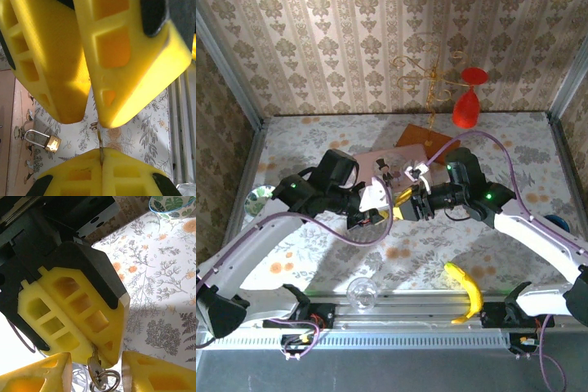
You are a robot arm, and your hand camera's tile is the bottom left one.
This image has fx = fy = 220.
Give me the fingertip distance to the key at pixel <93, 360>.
1.2 cm
